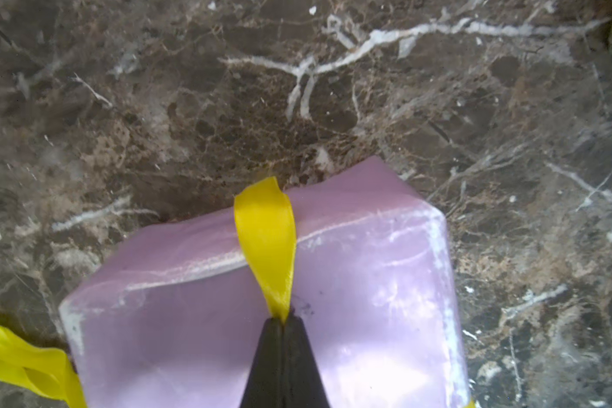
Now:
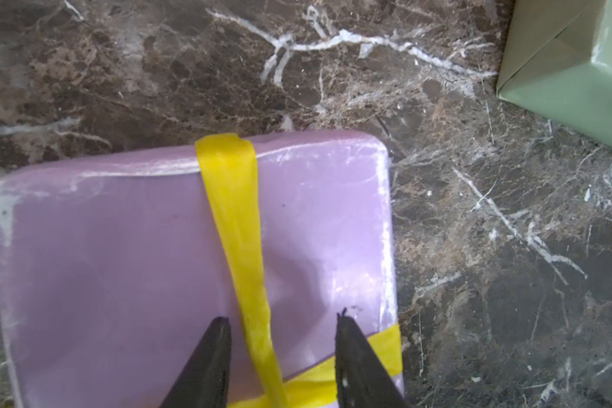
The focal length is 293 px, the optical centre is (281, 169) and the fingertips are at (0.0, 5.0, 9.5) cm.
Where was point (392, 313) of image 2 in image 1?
[462, 394]
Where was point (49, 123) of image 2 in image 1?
[106, 206]
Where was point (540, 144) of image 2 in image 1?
out of view
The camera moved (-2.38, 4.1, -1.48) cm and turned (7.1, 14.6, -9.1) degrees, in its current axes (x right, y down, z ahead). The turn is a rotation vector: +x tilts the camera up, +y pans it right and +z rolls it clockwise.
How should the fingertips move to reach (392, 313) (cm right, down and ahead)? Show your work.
Same point in image 1: (462, 394)
Lens distortion: small
Without the rotation = (462, 394) rotated by (-7.1, -14.6, 9.1) degrees = (346, 450)
Shift in y = 450 − 313 = 137 px
Pixels from centre = 450 − 169 = 281 px
Depth = (focal length × move down − pixels from centre × move ahead) ÷ shift = (293 × 4.1 − 281 × (-1.48)) ÷ 137 = (1201.3 − (-415.88)) ÷ 137 = 1617.18 ÷ 137 = 11.8 cm
Right of the camera ≈ 4.5 cm
Down from the camera ≈ 5.4 cm
Offset = (right, down, depth) − fingertips = (4.5, 5.4, 11.8) − (0.0, 5.0, 9.5) = (4.5, 0.4, 2.3) cm
If I closed now, would that point be between the fingertips? no
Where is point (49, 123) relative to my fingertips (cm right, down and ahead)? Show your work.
Same point in image 1: (106, 206)
Lens distortion: small
Without the rotation = (106, 206) rotated by (-7.1, -14.6, 9.1) degrees = (-30, 214)
Shift in y = 214 − 123 = 91 px
Pixels from centre = 214 − 169 = 45 px
Depth = (focal length × move down − pixels from centre × move ahead) ÷ shift = (293 × 4.1 − 45 × (-1.48)) ÷ 91 = (1201.3 − (-66.6)) ÷ 91 = 1267.9 ÷ 91 = 13.9 cm
Right of the camera = (x − centre x) × depth ÷ focal length = (49 − 281) × 13.9 ÷ 293 = -11.0 cm
Down from the camera = (y − centre y) × depth ÷ focal length = (123 − 169) × 13.9 ÷ 293 = -2.2 cm
Offset = (right, down, depth) − fingertips = (-11.0, -2.2, 13.9) − (0.0, 5.0, 9.5) = (-11.0, -7.2, 4.4) cm
If I closed now, would that point be between the fingertips? no
